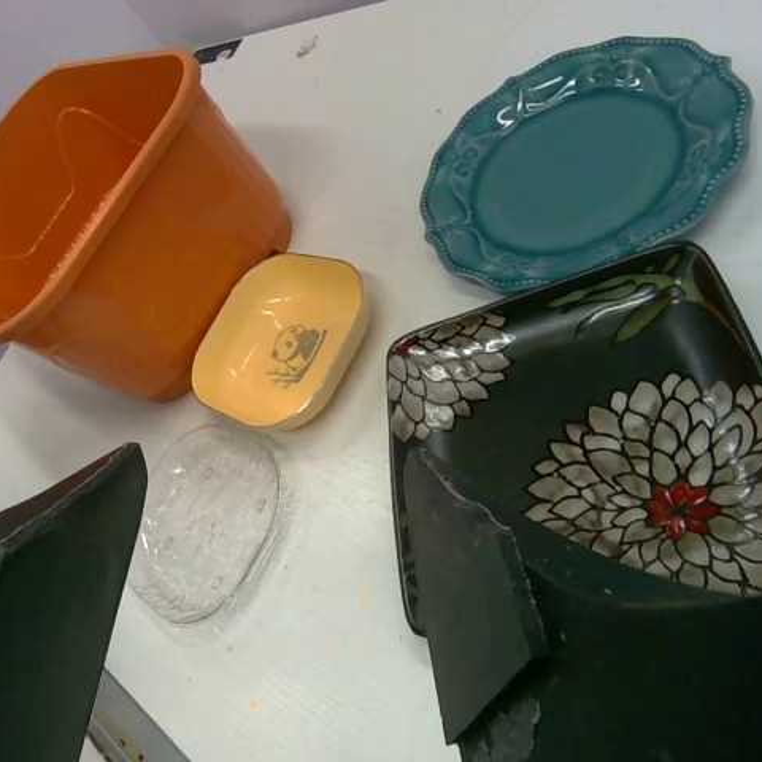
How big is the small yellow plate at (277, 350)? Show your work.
Physical size ≈ 14.0 cm
Edges: (240, 419), (325, 259)
Size in pixels = √((325 - 240)² + (419 - 259)²) = 181 px
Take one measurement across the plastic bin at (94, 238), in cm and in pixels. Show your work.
Physical size ≈ 23.2 cm
Edges: (30, 347), (204, 93)
Size in pixels = √((204 - 30)² + (347 - 93)²) = 308 px
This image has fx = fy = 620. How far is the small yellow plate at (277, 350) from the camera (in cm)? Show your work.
Distance from the camera = focal length · physical size / size in pixels = 620 · 14.0 / 181 = 48.0 cm
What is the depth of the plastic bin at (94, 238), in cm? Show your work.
Distance from the camera = focal length · physical size / size in pixels = 620 · 23.2 / 308 = 46.7 cm
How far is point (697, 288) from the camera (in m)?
0.320
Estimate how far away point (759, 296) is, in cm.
32.4
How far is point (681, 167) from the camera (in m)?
0.371
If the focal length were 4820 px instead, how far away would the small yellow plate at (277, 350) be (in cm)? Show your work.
Distance from the camera = focal length · physical size / size in pixels = 4820 · 14.0 / 181 = 372.8 cm
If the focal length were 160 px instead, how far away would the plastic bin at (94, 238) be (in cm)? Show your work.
Distance from the camera = focal length · physical size / size in pixels = 160 · 23.2 / 308 = 12.1 cm
